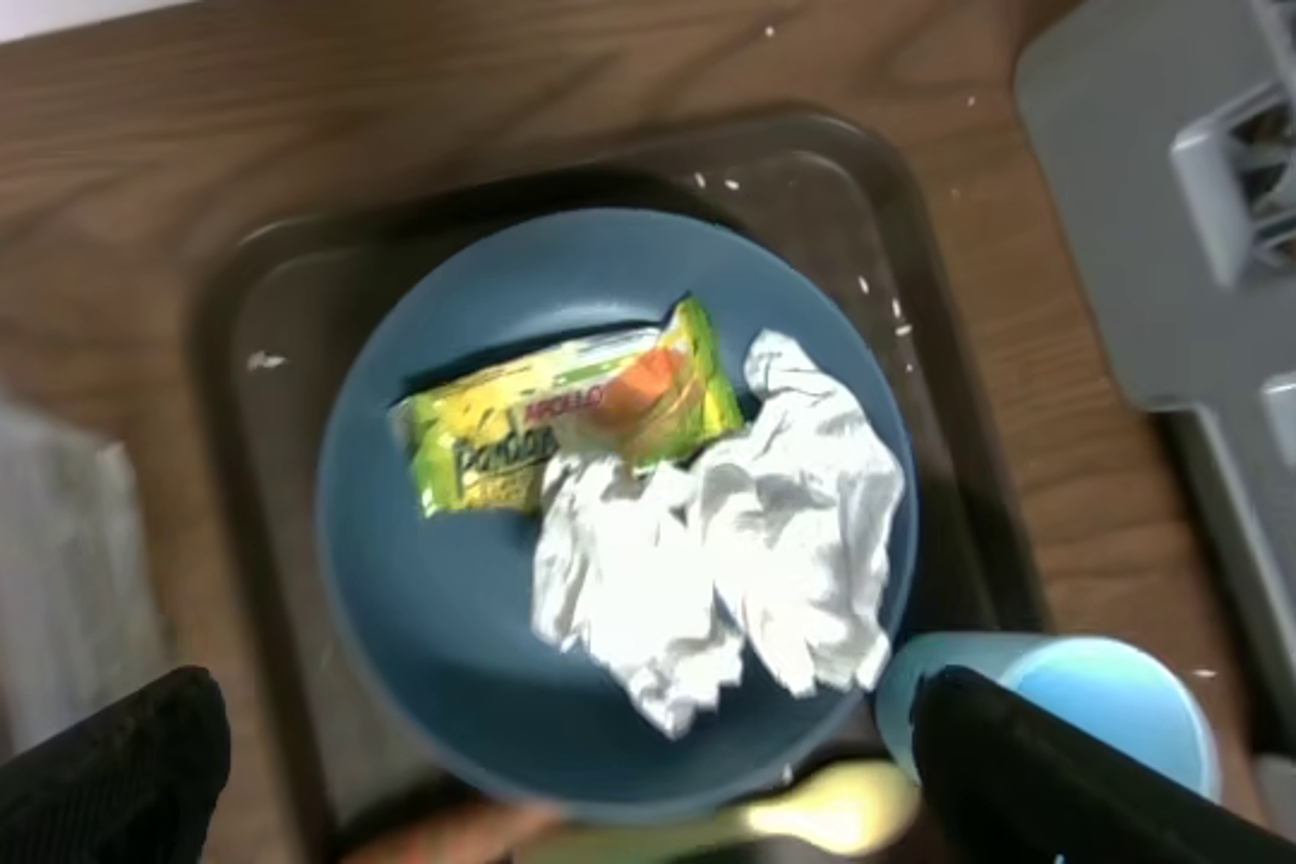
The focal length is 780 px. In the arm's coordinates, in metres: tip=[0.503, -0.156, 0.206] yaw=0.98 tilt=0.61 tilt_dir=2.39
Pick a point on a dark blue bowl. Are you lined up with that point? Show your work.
Dark blue bowl: pixel (445, 603)
Spot straight below the gripper: (506, 597)
Offset right in the image ≈ -0.023 m
Offset up in the image ≈ -0.002 m
Image right, in the arm's axes = (cos(yaw), sin(yaw)) = (cos(0.98), sin(0.98)) = (0.557, 0.830)
Image up, in the arm's axes = (-sin(yaw), cos(yaw)) = (-0.830, 0.557)
Move = offset right × image right + offset up × image up = -0.023 × (0.557, 0.830) + (-0.002) × (-0.830, 0.557) = (-0.011, -0.020) m
New position = tip + move = (0.503, -0.156) + (-0.011, -0.020) = (0.492, -0.176) m
Length of the move = √((-0.011)² + (-0.020)²) = 0.023 m
Lined up (within 0.02 m)? 0.023 ≥ 0.02, so no
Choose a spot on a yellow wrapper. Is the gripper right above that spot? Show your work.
Yellow wrapper: pixel (562, 416)
Spot straight below the gripper: (506, 597)
Offset right in the image ≈ 0.020 m
Offset up in the image ≈ 0.067 m
Image right, in the arm's axes = (cos(yaw), sin(yaw)) = (cos(0.98), sin(0.98)) = (0.557, 0.830)
Image up, in the arm's axes = (-sin(yaw), cos(yaw)) = (-0.830, 0.557)
Move = offset right × image right + offset up × image up = 0.020 × (0.557, 0.830) + 0.067 × (-0.830, 0.557) = (-0.044, 0.054) m
New position = tip + move = (0.503, -0.156) + (-0.044, 0.054) = (0.459, -0.102) m
Length of the move = √((-0.044)² + 0.054²) = 0.070 m
Lined up (within 0.02 m)? 0.070 ≥ 0.02, so no
